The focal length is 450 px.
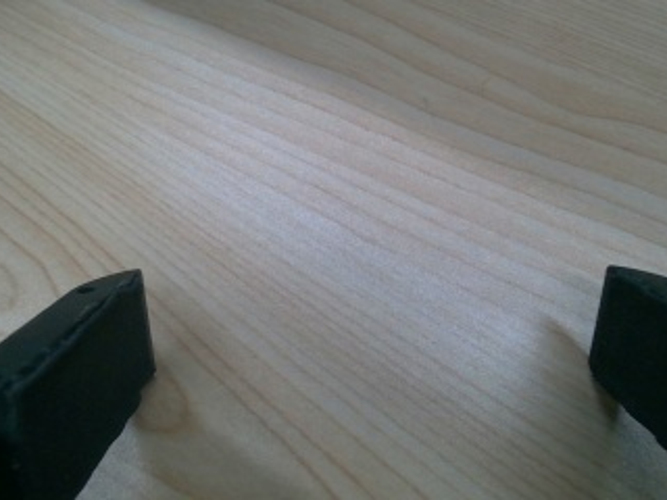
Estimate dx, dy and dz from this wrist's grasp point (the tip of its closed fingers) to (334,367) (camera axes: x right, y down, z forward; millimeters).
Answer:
(-8, 19, -16)

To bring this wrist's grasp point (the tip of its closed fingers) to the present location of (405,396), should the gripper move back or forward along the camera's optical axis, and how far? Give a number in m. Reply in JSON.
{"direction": "back", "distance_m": 0.018}

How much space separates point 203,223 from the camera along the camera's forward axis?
11.2 cm

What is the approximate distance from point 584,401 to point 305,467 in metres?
0.059

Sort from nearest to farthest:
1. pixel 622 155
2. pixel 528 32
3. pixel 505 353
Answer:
pixel 505 353
pixel 622 155
pixel 528 32

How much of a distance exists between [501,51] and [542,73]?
0.048 ft

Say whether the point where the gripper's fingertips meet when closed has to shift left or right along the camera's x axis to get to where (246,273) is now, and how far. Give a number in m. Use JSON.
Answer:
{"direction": "left", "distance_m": 0.028}

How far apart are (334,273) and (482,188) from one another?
0.148ft

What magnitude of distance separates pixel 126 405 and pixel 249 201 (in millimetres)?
58

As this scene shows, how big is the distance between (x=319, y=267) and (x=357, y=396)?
0.030 m

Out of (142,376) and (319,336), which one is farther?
(319,336)

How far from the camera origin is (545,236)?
0.111 meters

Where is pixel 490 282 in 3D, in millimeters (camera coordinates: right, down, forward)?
(37, 8, 106)

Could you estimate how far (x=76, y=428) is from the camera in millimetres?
60

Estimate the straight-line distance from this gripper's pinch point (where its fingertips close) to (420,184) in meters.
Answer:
0.028

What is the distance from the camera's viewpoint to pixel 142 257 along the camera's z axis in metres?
0.108

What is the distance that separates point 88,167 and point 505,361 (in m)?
0.114

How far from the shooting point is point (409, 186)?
0.384 feet

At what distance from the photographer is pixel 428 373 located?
3.79 inches

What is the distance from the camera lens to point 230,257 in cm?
10.8

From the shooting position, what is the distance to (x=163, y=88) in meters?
0.132

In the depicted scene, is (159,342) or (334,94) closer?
(159,342)

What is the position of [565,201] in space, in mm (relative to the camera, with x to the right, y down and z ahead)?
(59, -12, 115)

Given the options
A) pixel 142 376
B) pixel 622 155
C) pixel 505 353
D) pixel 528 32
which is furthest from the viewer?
pixel 528 32

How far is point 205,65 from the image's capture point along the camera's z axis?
0.136 m

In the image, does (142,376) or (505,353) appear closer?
(142,376)

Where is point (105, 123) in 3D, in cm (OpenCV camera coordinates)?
(-6.4, -3.5, 12.6)
